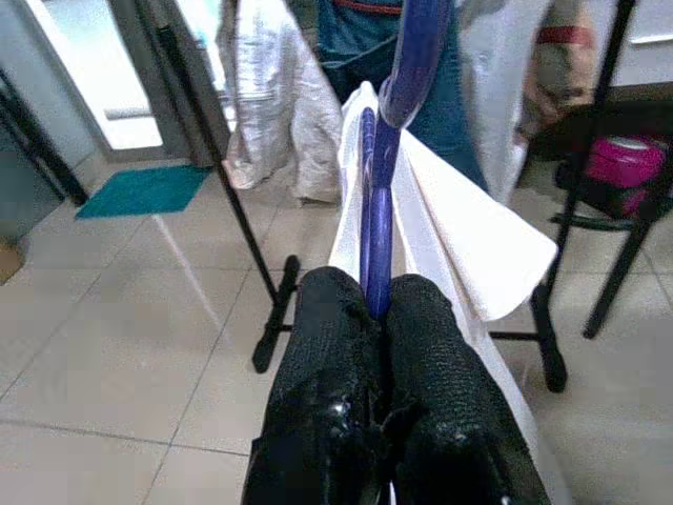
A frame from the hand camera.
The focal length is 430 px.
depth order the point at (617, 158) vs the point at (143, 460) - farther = point at (617, 158)
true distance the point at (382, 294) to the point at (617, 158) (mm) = 1192
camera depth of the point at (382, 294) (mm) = 85
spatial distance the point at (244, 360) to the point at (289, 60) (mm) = 708
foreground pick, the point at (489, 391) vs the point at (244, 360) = point at (489, 391)
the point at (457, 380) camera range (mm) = 61
